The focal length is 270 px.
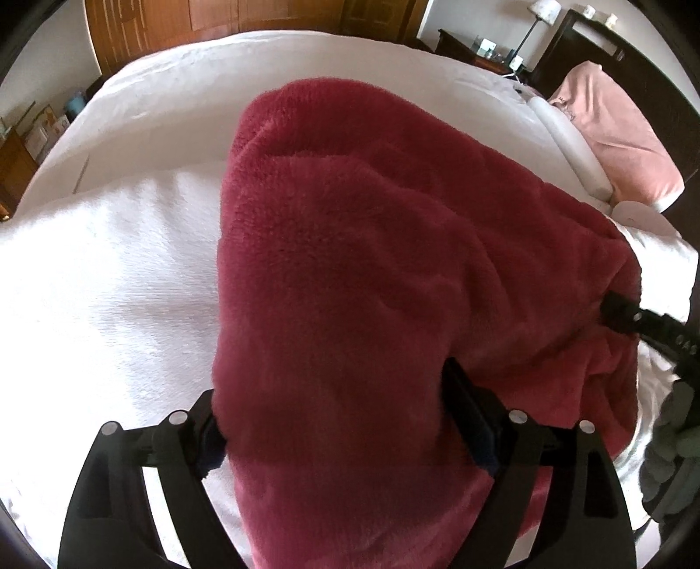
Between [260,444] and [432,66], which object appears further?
[432,66]

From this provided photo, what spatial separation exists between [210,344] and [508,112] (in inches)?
38.06

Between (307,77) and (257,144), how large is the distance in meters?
0.603

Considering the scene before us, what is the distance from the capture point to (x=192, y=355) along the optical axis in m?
0.161

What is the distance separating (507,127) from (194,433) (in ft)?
2.844

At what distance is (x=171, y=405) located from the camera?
5.68 inches

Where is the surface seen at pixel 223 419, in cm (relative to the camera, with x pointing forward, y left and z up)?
(7.7, 4.2, -4.5)

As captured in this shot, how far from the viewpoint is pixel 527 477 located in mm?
45

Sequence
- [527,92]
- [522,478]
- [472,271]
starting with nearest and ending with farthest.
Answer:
[522,478]
[472,271]
[527,92]

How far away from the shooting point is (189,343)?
0.536 ft

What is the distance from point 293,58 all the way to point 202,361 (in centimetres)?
78.7

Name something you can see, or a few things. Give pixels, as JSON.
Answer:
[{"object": "pants", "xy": [371, 272]}, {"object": "bed", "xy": [109, 279]}, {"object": "pink pillow", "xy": [621, 135]}]

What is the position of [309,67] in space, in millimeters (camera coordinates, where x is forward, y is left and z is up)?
(524, 97, 574)

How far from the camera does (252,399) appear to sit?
7.7 centimetres

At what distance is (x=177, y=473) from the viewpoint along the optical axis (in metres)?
0.046

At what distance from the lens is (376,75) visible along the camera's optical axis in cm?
55.1

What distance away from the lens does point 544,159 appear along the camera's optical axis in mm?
542

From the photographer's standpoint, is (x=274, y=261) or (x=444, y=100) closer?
(x=274, y=261)
